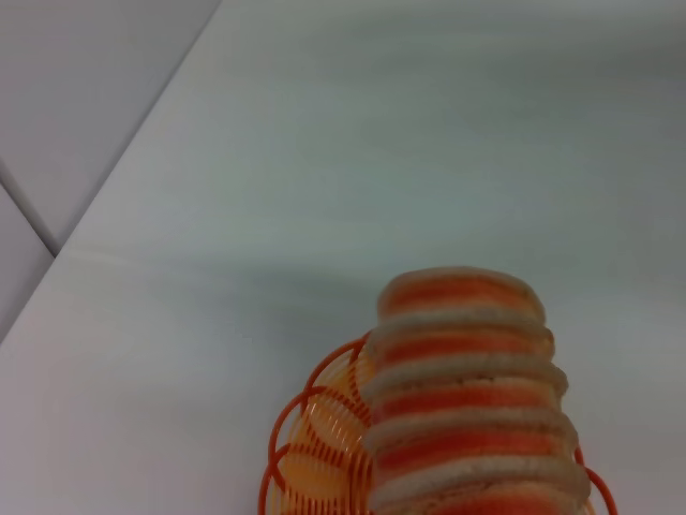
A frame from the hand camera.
Measured in 3D, the distance from pixel 121,172 to pixel 334,206 is 17.1 cm.
Seen from the camera, pixel 615,471 lies at a depth of 31.0 cm.
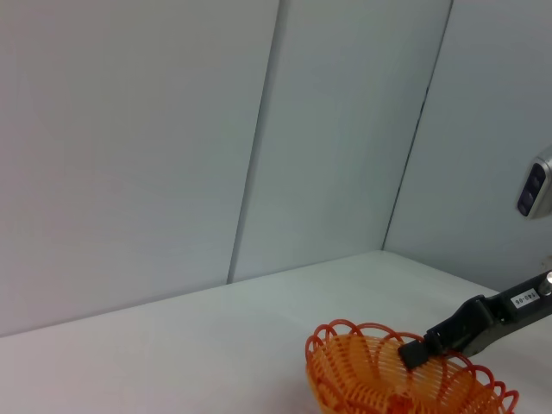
Measured in 3D, the distance from pixel 299,188 to the basket at 392,379 is 33.5 cm.
Seen from the camera, pixel 124,311 lies at a depth of 49.9 cm.
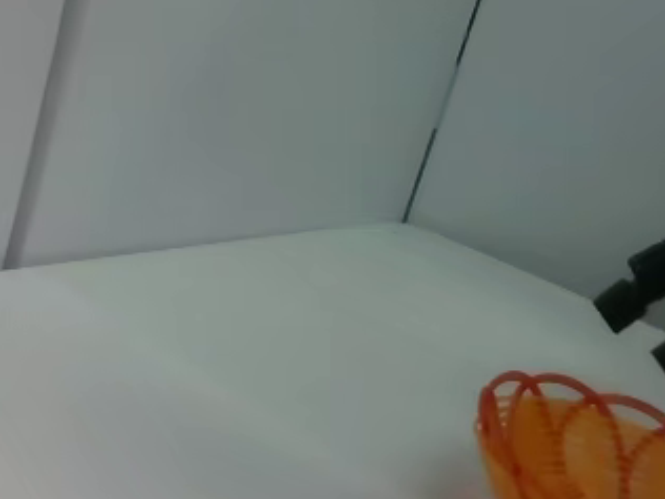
Measured in 3D, the distance from pixel 234,104 to pixel 573,190 is 30.5 cm.
Seen from the camera, pixel 590,382 lies at a depth of 71.0 cm.
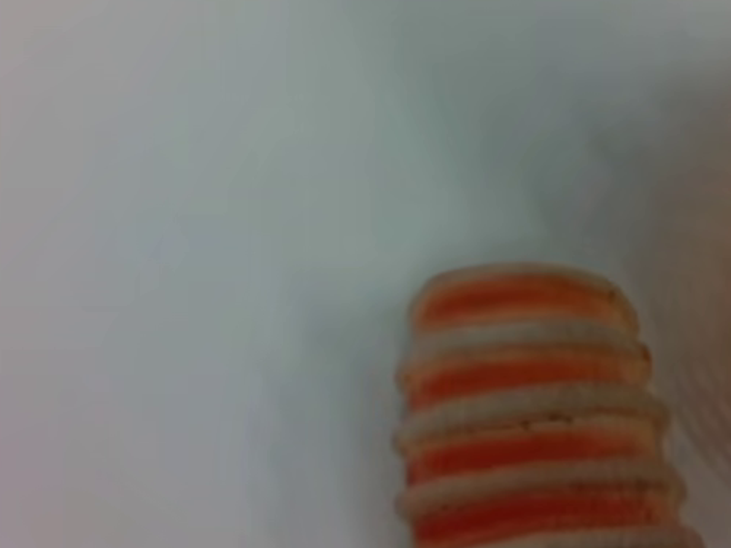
Measured in 3D, the distance from pixel 196,539 to pixel 502,247 is 11.8 cm.
Seen from the camera, pixel 139,513 lies at a depth of 22.0 cm.
